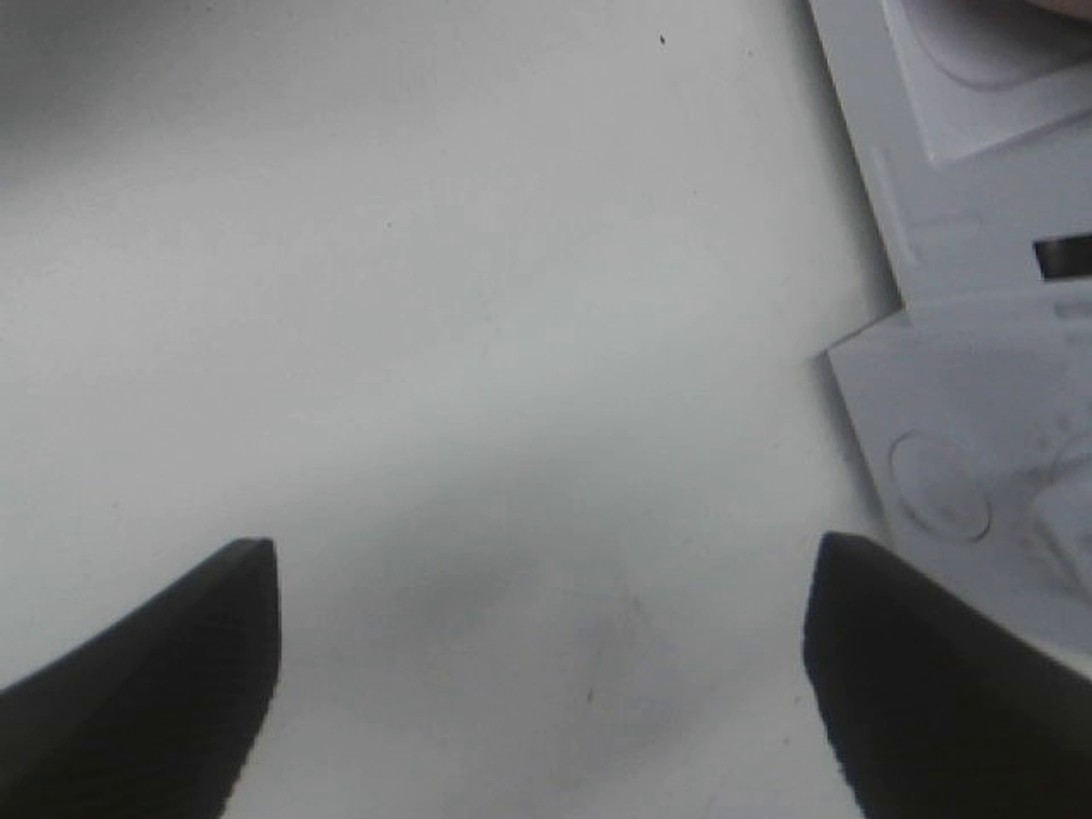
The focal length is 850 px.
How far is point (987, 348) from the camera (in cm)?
21.5
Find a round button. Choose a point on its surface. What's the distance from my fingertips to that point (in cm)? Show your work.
Where the fingertips would meet: at (547, 597), depth ≈ 12.0 cm
Round button: at (942, 495), depth ≈ 24.9 cm
Forward = object depth - fingertip depth = 24.9 - 12.0 = 12.9 cm
Right of the fingertips ≈ 11.5 cm
Down from the fingertips ≈ 0.4 cm
Straight-line distance = √(forward² + right² + down²) = √(12.9² + 11.5² + 0.4²) = 17.3 cm
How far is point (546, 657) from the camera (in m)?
0.27
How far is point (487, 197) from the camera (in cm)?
26.0
